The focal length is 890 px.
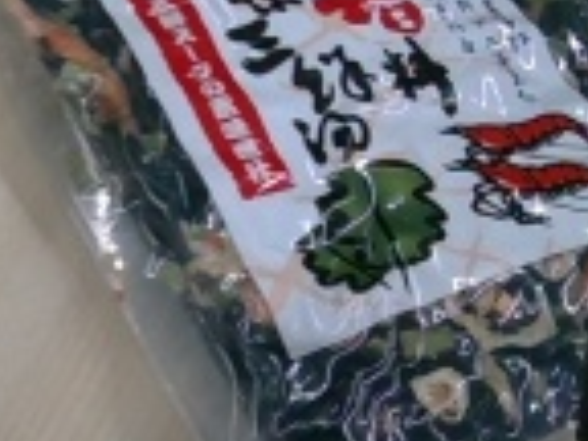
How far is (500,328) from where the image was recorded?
0.180 meters

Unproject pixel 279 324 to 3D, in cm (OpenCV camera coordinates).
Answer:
(-0.3, 2.0, 17.0)

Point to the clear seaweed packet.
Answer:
(381, 169)

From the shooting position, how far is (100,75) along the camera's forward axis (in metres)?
0.193

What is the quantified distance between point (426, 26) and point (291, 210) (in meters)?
0.066

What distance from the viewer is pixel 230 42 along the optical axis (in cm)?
20.3

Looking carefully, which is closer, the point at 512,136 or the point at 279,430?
the point at 279,430

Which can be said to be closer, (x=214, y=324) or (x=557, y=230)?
(x=214, y=324)

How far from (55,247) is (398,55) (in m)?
0.090

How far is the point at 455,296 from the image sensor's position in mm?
181

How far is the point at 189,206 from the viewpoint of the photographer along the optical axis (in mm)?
179

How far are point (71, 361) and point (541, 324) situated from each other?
0.307 feet

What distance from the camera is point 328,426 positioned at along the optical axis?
0.163 m

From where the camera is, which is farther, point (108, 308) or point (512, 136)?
point (512, 136)

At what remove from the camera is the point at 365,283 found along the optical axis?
178mm

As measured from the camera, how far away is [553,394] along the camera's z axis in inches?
6.97

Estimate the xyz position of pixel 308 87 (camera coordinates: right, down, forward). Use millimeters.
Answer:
(3, -30, 202)

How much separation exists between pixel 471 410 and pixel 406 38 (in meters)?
0.090
